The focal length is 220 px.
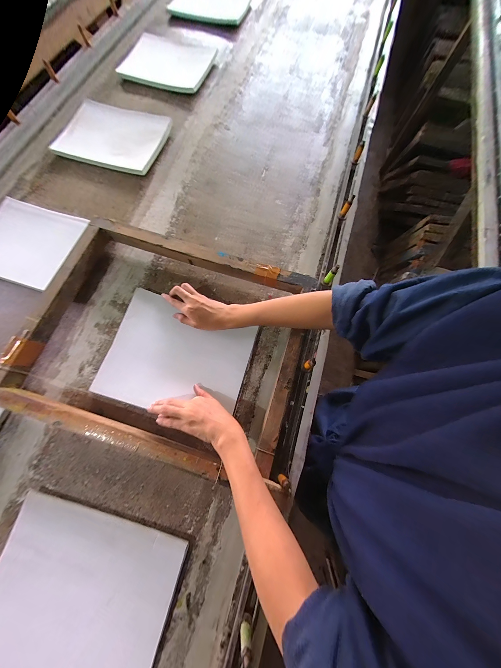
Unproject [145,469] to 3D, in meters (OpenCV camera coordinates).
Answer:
(-0.185, 0.238, 0.389)

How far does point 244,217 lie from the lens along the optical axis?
0.554 meters

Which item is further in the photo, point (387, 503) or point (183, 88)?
point (183, 88)

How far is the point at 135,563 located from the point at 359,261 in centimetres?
170.0

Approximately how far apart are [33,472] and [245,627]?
0.408 m

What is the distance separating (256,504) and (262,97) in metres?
1.048

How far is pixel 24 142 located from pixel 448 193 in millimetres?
2018

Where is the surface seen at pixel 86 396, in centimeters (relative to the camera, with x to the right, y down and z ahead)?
(-31.1, 11.8, 41.9)

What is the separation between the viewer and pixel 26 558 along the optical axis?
0.336m

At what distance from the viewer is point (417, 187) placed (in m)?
1.363

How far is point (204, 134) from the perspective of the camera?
63.5cm

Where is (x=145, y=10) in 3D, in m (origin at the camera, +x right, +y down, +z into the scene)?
(-0.396, -1.224, 0.834)

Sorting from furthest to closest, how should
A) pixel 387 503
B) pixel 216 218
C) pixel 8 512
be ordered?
1. pixel 216 218
2. pixel 8 512
3. pixel 387 503

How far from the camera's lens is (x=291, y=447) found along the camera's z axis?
0.375 metres

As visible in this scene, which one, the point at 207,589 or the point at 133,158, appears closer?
the point at 207,589

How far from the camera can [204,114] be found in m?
0.657

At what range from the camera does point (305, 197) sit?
0.573m

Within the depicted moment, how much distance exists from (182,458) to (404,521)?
297 millimetres

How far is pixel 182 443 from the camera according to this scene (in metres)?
0.388

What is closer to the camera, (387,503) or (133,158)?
(387,503)

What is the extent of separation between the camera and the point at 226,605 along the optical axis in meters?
0.335

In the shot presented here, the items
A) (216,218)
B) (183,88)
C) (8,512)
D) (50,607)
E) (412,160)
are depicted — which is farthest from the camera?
(412,160)

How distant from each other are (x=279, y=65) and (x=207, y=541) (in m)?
1.325
